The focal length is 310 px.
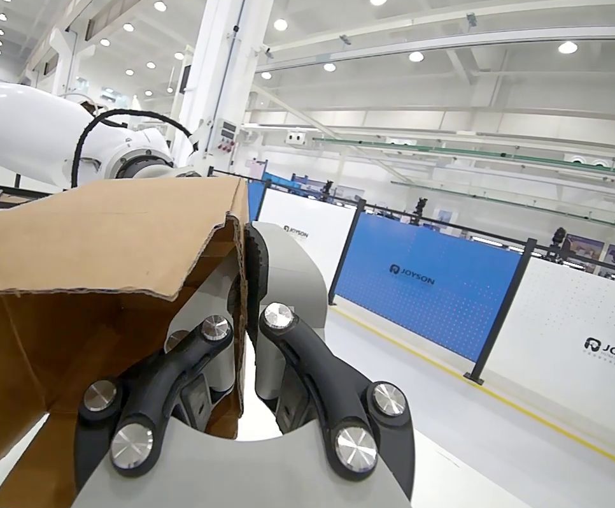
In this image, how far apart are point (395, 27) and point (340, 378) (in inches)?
180.99

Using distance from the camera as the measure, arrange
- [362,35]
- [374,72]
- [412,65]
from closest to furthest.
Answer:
[362,35]
[412,65]
[374,72]

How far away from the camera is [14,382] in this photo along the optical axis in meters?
0.105

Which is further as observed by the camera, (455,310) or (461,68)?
(461,68)

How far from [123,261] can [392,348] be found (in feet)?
9.424

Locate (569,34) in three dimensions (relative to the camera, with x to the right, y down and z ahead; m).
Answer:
(2.396, -1.982, 2.846)

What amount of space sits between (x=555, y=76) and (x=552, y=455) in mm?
4370

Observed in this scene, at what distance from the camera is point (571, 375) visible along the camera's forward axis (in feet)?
7.736

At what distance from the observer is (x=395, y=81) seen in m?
5.084

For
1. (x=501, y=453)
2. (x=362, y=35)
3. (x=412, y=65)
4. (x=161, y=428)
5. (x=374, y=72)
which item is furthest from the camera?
(x=374, y=72)

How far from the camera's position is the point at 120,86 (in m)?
4.982

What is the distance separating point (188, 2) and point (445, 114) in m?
4.123

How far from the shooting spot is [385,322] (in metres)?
3.197

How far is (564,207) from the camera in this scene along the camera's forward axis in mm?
4556

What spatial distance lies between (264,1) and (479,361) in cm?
338.4

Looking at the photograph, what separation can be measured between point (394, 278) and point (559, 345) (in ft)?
4.201

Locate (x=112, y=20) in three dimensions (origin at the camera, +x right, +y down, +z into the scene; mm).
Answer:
(-3033, -3647, 4064)

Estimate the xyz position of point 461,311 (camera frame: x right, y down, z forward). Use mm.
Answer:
(1243, 484, 2760)

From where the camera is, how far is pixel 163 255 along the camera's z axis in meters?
0.074

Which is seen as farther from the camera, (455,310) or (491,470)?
(455,310)

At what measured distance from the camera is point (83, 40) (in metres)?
4.557

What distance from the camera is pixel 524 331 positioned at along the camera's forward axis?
2520mm

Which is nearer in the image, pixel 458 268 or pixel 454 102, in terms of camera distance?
pixel 458 268
